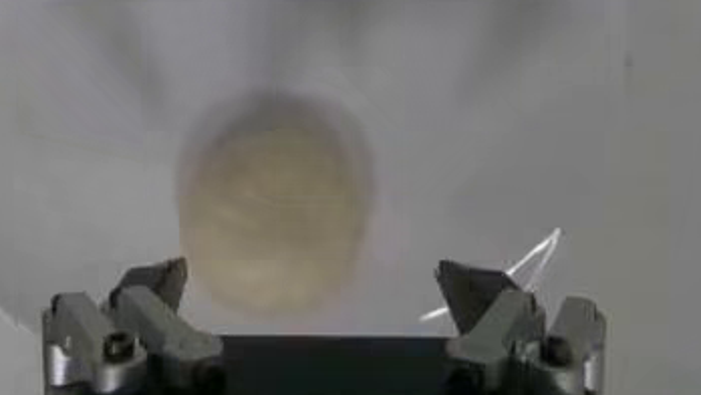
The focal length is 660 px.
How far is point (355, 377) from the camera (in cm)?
15.1
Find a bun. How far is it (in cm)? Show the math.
Pixel: (276, 200)
Endpoints: (219, 135), (332, 296)
Span in pixels = √((332 - 219)² + (296 - 135)²) = 197 px
Real span ≈ 9.1 cm
Depth = focal length × real span / span in pixels = 660 × 9.1 / 197 = 30.5 cm
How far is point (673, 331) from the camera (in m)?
0.35
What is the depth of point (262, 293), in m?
0.30
